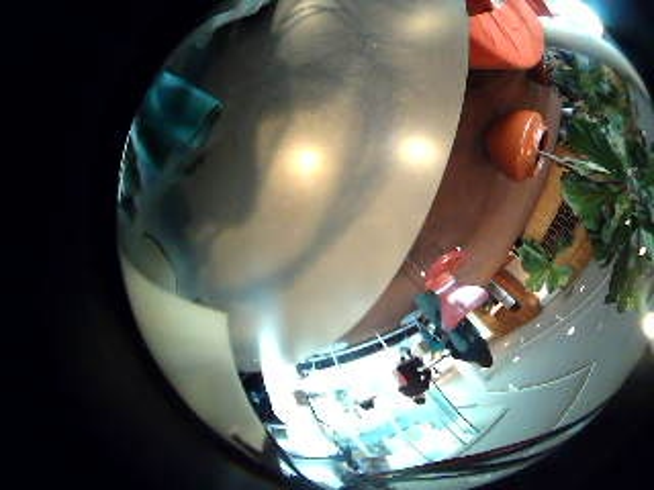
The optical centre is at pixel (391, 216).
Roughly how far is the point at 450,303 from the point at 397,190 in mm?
1308

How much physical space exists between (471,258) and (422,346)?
91.58 inches

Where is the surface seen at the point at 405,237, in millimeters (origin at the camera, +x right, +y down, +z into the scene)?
(10, 17, 118)

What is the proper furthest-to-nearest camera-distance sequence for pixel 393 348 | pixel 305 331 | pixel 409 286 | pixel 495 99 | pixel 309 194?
pixel 393 348, pixel 409 286, pixel 495 99, pixel 305 331, pixel 309 194

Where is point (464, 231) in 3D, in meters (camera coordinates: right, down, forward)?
(0.934, 0.206, 1.865)

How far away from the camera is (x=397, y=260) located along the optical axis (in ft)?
0.42

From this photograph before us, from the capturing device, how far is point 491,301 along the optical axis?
5.34 metres

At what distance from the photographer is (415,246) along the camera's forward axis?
146.3cm

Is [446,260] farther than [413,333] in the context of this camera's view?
No

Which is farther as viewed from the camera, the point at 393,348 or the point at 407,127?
the point at 393,348

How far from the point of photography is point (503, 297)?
499.7 centimetres

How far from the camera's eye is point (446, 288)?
1.22m

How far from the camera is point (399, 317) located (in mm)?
2456

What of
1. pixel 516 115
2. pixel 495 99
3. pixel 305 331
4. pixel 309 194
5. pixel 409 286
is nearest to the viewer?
pixel 309 194

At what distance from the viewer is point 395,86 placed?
5.8cm

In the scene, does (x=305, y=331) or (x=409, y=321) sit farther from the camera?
(x=409, y=321)

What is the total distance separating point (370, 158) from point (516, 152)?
1.35 meters

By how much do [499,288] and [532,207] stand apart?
398.9 centimetres

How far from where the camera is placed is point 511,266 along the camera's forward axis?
18.080 feet

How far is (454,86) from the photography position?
7.0 cm

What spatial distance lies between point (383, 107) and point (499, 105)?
1.79m

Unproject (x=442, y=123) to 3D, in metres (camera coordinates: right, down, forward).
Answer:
(0.030, -0.055, 0.080)

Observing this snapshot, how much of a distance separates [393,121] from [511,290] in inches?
290.11
